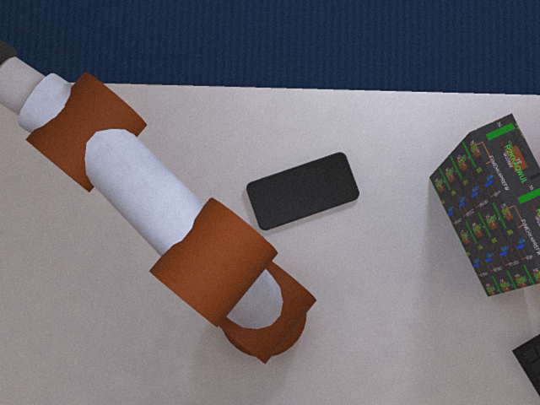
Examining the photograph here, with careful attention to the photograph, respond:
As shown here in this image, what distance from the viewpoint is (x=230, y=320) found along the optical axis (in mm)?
1160

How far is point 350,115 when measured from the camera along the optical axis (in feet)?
4.747

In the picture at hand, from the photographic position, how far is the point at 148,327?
139.8 cm

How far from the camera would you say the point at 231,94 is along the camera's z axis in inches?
57.17

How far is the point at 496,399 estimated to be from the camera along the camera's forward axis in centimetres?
138.1

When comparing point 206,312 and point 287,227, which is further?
point 287,227

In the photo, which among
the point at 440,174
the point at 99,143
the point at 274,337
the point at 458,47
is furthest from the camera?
the point at 458,47

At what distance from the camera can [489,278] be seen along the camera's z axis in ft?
4.412

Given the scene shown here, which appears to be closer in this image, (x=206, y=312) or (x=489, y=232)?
(x=206, y=312)

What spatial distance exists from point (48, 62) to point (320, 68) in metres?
0.623

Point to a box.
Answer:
(494, 204)

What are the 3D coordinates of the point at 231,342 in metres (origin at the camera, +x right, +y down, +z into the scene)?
(-0.055, 0.199, 1.362)

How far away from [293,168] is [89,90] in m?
0.432

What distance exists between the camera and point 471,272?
55.48 inches

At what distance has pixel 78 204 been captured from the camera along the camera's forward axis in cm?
142.7

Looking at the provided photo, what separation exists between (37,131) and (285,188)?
0.449 meters

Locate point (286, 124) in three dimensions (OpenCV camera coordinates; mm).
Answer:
(25, -118, 1445)

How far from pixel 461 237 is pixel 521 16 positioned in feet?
3.234
